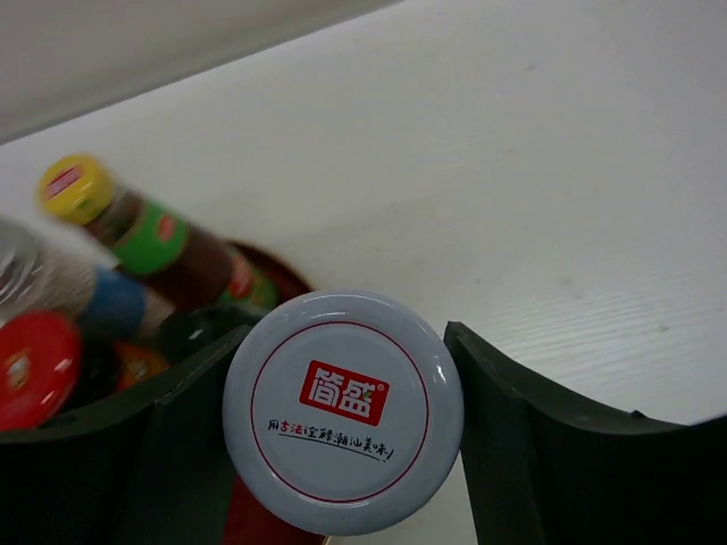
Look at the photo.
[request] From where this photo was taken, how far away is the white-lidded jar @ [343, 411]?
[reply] 104 mm
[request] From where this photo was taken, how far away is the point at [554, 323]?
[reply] 310 mm
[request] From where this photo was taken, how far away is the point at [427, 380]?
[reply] 105 mm
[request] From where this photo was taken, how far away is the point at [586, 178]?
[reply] 343 mm
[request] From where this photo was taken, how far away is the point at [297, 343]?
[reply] 108 mm
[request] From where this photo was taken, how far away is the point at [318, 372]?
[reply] 106 mm
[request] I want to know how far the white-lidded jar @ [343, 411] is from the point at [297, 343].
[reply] 19 mm
